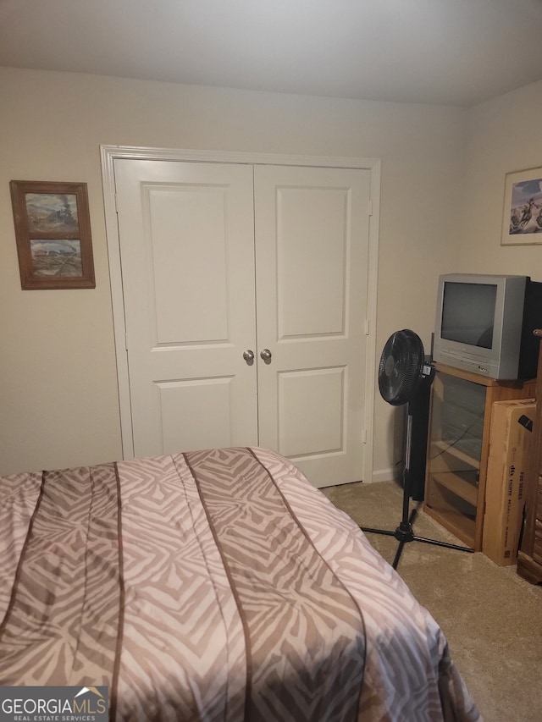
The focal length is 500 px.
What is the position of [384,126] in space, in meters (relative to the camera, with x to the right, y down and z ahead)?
(0.71, -1.46, 3.12)

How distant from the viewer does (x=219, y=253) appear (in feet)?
9.75

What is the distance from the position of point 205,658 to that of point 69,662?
0.30 metres

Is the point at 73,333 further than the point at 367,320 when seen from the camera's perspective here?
No

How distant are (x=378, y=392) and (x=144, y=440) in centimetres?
157

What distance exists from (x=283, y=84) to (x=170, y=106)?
24.6 inches

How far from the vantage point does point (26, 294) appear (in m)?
2.70

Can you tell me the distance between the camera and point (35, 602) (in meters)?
1.32

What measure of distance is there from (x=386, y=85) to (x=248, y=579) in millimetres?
2645

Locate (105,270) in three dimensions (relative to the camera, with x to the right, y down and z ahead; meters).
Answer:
(-0.92, -0.50, 2.79)

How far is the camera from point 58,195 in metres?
2.64

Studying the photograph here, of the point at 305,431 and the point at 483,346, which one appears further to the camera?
the point at 305,431

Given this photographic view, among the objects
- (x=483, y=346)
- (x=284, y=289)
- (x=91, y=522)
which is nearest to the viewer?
(x=91, y=522)

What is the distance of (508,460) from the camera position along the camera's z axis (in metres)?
2.51

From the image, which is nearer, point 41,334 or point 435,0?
point 435,0

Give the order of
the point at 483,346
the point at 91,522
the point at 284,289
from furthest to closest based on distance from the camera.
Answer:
the point at 284,289, the point at 483,346, the point at 91,522

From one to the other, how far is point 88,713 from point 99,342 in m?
2.07

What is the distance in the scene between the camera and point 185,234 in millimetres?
2891

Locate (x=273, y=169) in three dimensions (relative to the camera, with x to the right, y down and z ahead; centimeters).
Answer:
(2, -113, 298)

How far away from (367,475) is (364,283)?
1344 mm

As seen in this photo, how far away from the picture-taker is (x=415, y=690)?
127 centimetres

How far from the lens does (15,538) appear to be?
157 centimetres

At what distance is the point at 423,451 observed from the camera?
10.8 feet
